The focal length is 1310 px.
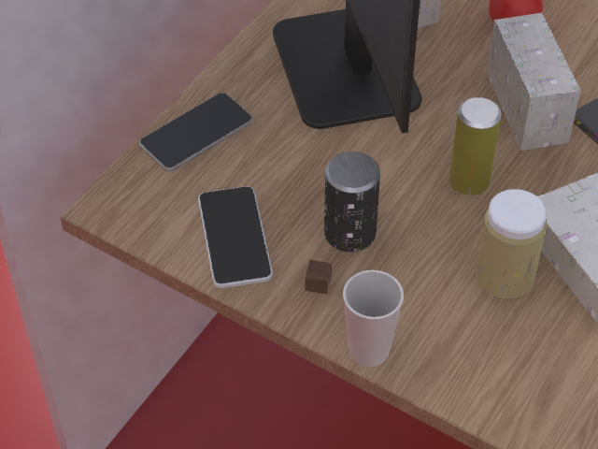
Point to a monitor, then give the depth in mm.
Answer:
[345, 65], 1836 mm

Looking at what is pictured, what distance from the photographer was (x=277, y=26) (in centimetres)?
188.6

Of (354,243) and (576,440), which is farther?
(354,243)

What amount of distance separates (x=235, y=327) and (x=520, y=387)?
108.3cm

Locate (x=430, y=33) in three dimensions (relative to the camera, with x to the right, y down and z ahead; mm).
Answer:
(190, -277, 1891)

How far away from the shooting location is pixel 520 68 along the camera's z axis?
1702mm

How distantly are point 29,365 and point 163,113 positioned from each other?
2.832ft

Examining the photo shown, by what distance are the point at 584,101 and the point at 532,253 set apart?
1.206ft

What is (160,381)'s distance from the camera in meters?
2.45

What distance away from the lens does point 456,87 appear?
1.82 metres

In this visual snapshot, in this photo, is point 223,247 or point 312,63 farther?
point 312,63

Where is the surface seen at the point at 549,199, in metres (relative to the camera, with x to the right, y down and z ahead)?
(0.311, -0.031, 1.620)

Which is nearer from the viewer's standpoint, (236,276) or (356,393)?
(236,276)

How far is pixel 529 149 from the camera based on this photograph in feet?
5.73

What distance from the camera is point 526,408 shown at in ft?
4.90

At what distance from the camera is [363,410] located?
2408mm

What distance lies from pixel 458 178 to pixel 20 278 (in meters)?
0.64

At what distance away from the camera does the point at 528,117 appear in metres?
1.70

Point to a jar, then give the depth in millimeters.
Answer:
(511, 243), 1503 millimeters
